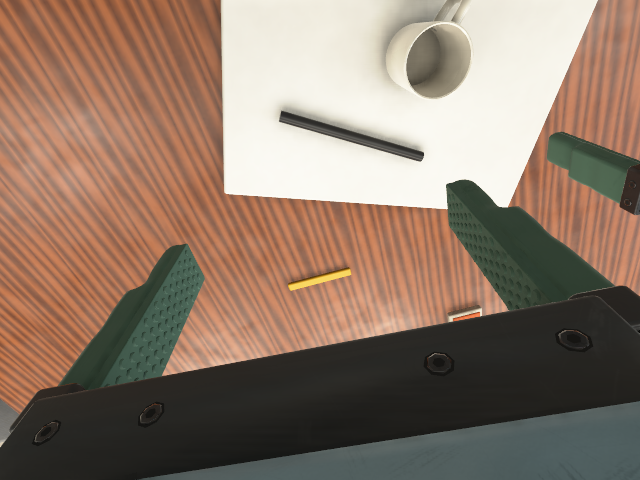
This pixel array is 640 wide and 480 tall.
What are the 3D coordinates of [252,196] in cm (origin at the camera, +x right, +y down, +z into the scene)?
(-10.8, -6.9, 56.3)

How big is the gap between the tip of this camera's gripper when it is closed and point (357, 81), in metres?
0.393

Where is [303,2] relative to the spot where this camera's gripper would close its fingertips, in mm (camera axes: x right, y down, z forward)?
(-19, -285, 274)

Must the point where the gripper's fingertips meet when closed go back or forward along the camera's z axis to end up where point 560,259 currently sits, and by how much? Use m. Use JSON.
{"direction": "back", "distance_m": 0.065}

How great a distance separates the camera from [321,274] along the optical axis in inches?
25.80

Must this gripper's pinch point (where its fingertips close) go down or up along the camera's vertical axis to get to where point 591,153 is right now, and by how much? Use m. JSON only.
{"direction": "up", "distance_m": 0.051}

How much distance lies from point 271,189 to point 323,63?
0.192 metres

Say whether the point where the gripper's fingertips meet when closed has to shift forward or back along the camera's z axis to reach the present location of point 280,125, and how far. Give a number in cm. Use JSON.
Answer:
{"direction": "forward", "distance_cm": 34.6}

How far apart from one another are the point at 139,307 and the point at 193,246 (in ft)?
1.660

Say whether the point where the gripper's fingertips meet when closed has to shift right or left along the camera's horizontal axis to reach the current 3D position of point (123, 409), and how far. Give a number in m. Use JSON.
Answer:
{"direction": "left", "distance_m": 0.035}

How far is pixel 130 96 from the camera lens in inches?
18.54

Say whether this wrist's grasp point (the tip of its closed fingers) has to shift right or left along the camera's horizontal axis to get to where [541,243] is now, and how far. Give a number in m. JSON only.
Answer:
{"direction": "right", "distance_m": 0.061}

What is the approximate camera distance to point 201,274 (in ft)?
0.525

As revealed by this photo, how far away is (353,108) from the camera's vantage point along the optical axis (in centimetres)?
49.7

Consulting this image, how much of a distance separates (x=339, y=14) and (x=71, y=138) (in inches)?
15.68

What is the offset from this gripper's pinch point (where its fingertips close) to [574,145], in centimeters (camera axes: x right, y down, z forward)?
(16.9, -6.0, 8.0)

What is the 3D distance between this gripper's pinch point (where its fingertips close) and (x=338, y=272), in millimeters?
503

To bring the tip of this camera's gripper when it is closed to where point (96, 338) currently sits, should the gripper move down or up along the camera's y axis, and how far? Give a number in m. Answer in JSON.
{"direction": "down", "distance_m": 0.033}

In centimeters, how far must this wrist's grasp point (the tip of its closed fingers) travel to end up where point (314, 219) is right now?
44.5

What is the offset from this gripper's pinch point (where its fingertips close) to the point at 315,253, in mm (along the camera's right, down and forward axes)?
(-7, 27, 480)
